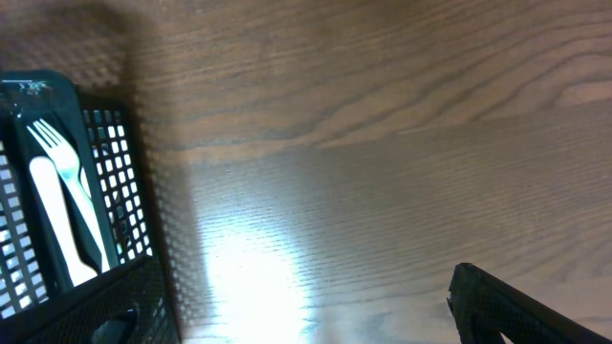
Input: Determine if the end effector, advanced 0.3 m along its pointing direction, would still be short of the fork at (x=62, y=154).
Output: no
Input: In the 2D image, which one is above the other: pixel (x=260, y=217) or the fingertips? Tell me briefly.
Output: Pixel (x=260, y=217) appears above the fingertips in the 2D image.
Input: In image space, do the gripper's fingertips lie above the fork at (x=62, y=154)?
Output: No.
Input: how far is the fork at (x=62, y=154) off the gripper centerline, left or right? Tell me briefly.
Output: About 0.215 m to the left, I think.
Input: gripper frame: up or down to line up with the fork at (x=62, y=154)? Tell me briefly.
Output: Shift down.
